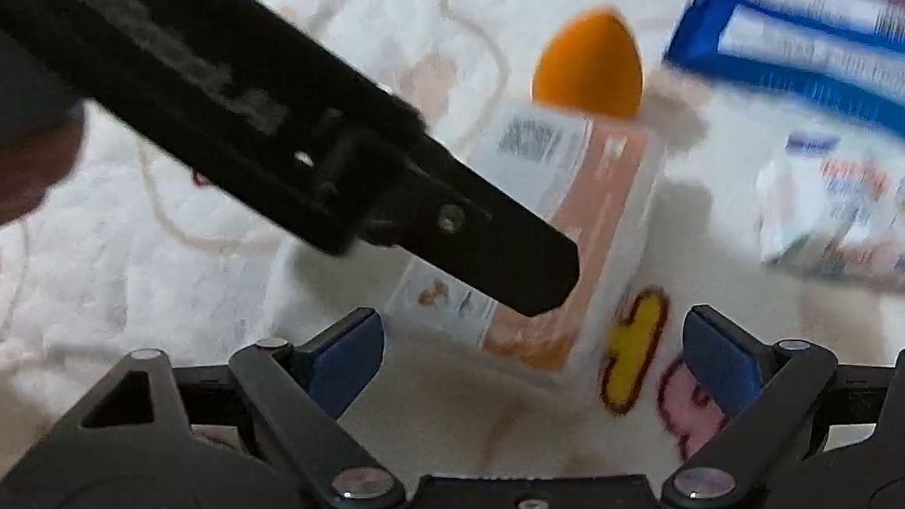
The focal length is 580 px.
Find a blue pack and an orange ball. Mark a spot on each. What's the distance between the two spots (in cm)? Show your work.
Blue pack: pixel (865, 56), depth ~ 20.3 cm
Orange ball: pixel (590, 70), depth ~ 18.7 cm
Offset in the image plane ~ 11.8 cm
Depth offset = 20.3 - 18.7 = 1.6 cm
Straight-line distance = sqrt(offset in the image plane**2 + depth offset**2) = sqrt(11.8**2 + 1.6**2) = 11.9 cm
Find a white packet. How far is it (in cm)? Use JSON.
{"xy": [844, 206], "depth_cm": 16.0}
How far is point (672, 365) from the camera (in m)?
0.159
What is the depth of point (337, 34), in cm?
26.4
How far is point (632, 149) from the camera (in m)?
0.171
